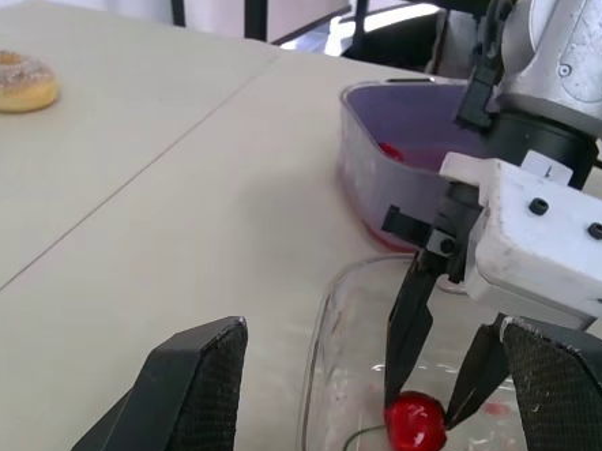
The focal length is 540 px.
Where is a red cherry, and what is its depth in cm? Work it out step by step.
Location: (414, 417)
Edge pixels: (387, 429), (443, 420)
Apparent size = sqrt((443 - 387)**2 + (429 - 420)**2) = 57 px
Physical size ~ 2.6 cm
Depth = focal length * physical size / apparent size = 540 * 2.6 / 57 = 24.6 cm
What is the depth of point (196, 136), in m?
0.492
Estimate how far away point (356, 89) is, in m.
0.414
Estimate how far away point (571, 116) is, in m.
0.200
